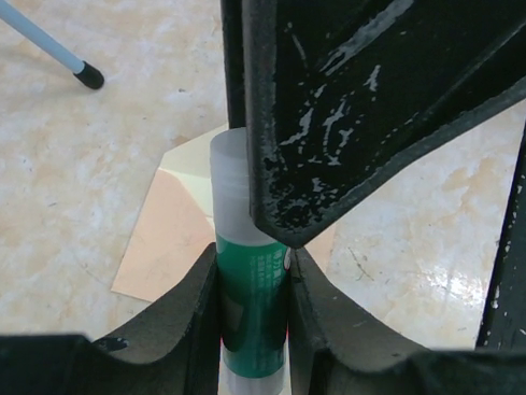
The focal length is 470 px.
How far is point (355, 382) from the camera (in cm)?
5.4
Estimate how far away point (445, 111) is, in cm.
7.5
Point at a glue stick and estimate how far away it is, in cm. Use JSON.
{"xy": [251, 252], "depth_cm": 11.0}
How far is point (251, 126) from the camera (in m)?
0.076
